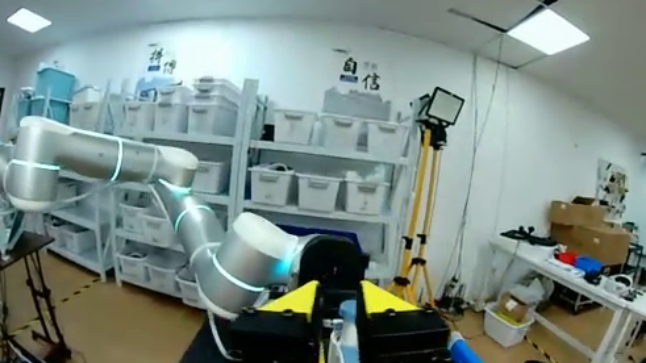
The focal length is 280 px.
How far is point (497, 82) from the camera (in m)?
2.502
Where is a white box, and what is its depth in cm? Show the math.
Position in the image: (316, 191)
Opposite edges: (298, 190), (336, 195)
Size in pixels = sqrt((336 - 298)^2 + (195 - 190)^2) = 38 px
Actual size ≈ 24.8 cm
Depth = focal length * actual size / size in pixels = 280 * 24.8 / 38 = 182.7 cm
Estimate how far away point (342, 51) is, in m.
2.341
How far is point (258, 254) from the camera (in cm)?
37.9
